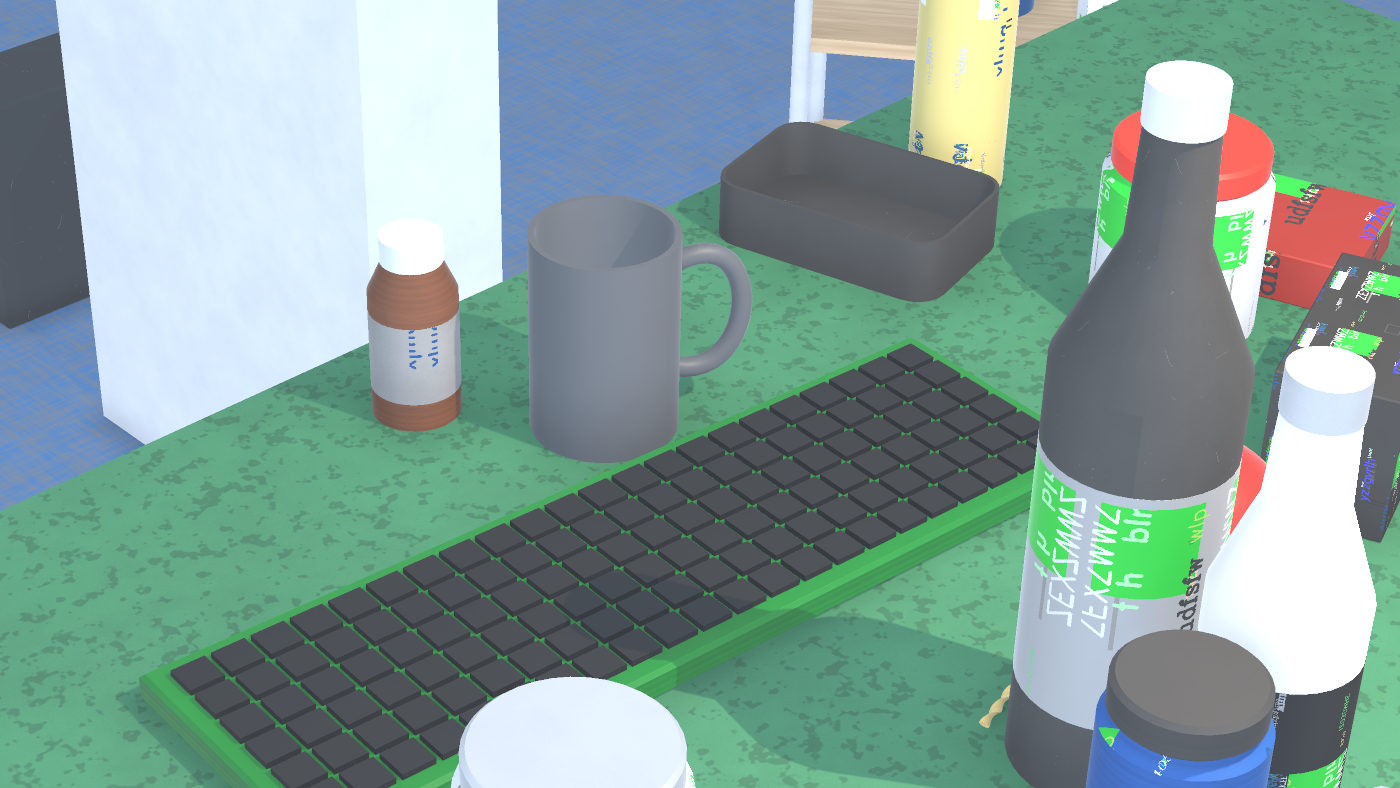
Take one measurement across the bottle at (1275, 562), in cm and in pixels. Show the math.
Real size: about 5.3 cm
Edge pixels: (1219, 551), (1371, 581)
Apparent size = sqrt((1371 - 1219)^2 + (581 - 551)^2) = 155 px
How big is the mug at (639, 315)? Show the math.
Real size: about 12.0 cm
Edge pixels: (638, 199), (641, 455)
Apparent size = sqrt((641 - 638)^2 + (455 - 199)^2) = 256 px
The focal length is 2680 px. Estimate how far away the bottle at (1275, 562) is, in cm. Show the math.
Depth = focal length * real size / apparent size = 2680 * 5.3 / 155 = 91.6 cm
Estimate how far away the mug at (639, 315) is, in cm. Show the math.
Depth = focal length * real size / apparent size = 2680 * 12.0 / 256 = 125.6 cm
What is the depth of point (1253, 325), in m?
1.358
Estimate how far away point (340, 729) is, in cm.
106.2
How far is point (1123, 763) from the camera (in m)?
0.904
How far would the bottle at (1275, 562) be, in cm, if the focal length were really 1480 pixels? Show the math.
Depth = focal length * real size / apparent size = 1480 * 5.3 / 155 = 50.6 cm
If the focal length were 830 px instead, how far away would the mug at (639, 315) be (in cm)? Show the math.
Depth = focal length * real size / apparent size = 830 * 12.0 / 256 = 38.9 cm
